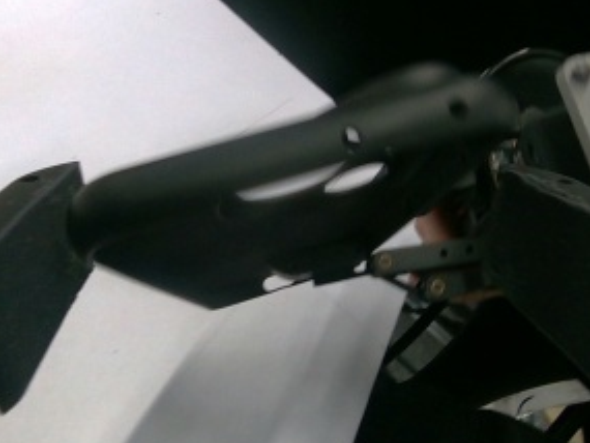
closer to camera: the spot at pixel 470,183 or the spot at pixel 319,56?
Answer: spot at pixel 470,183
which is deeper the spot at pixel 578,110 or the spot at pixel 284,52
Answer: spot at pixel 284,52
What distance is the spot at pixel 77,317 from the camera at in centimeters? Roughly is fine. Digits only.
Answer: 23
